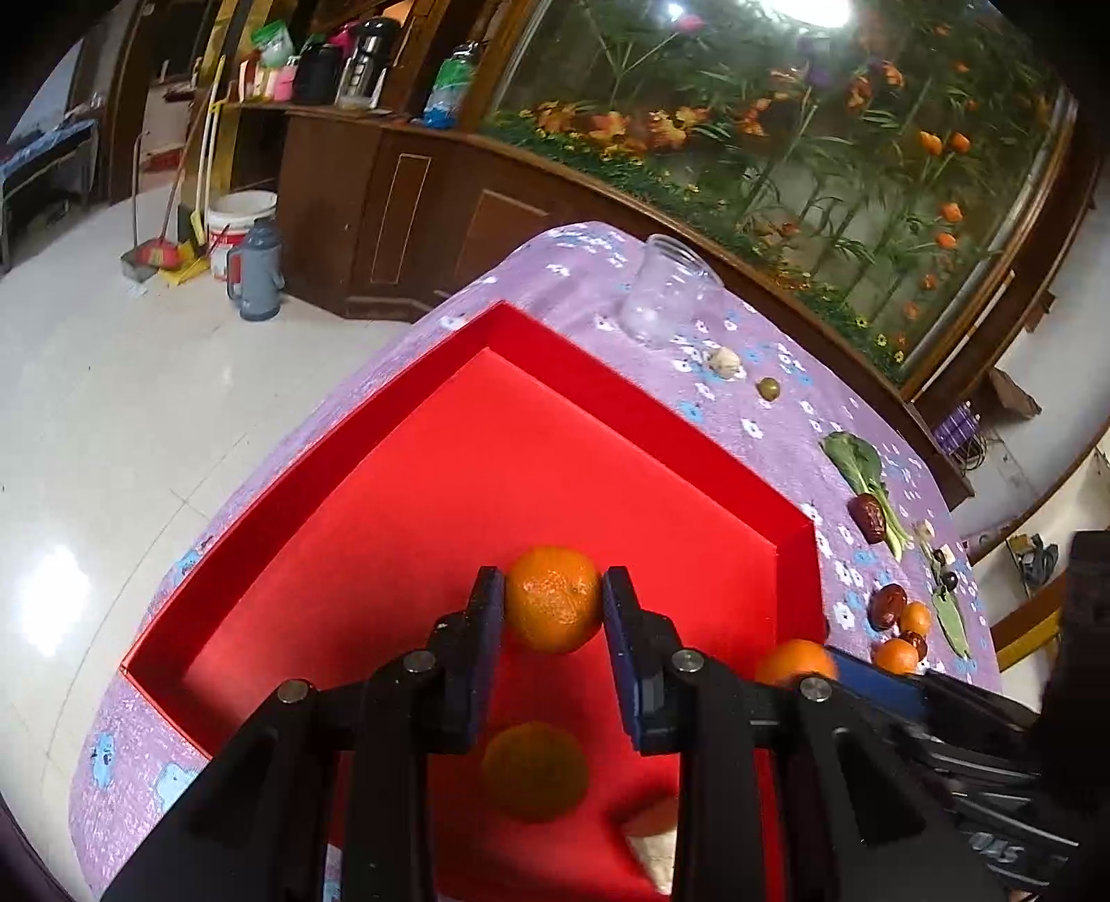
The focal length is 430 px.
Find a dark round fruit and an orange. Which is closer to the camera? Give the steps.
Dark round fruit: pixel (888, 602), depth ≈ 25.2 cm
Orange: pixel (553, 587), depth ≈ 12.2 cm
Comparison: 12.2 < 25.2
Closer to the camera: orange
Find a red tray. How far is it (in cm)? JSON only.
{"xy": [506, 443], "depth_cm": 20.5}
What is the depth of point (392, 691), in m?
0.068
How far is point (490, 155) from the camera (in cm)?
103.9
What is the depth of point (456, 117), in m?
0.963
